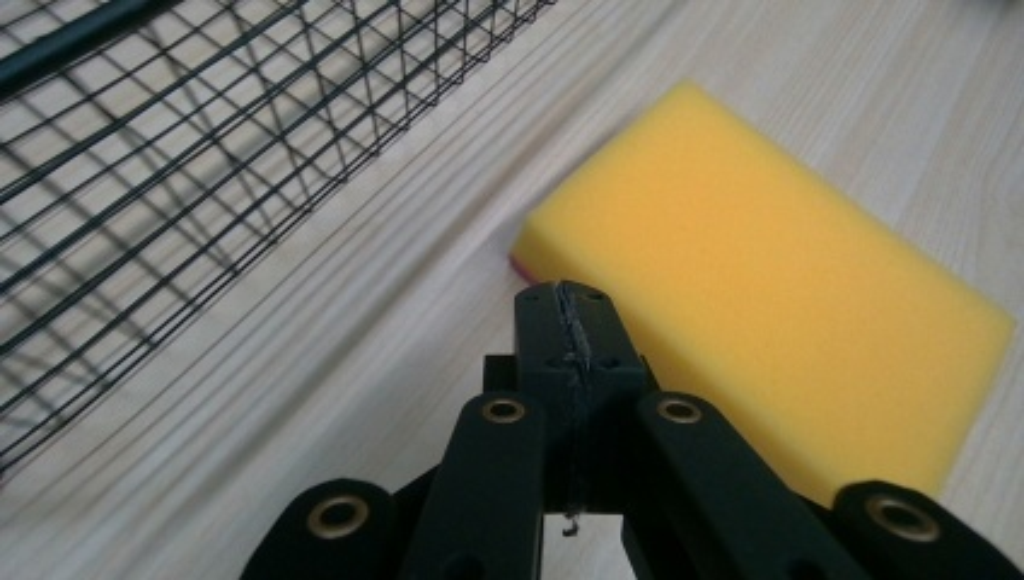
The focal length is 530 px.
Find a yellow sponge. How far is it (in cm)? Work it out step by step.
Pixel: (795, 317)
Endpoints: (580, 167), (959, 443)
Size in the image = √((959 - 580)² + (443 - 167)²) = 469 px
Real size ≈ 10.7 cm
Distance from the camera = focal length · real size / size in the image = 530 · 10.7 / 469 = 12.1 cm
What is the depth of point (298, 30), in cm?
17.6
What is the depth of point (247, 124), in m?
0.160
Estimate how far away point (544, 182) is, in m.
0.167
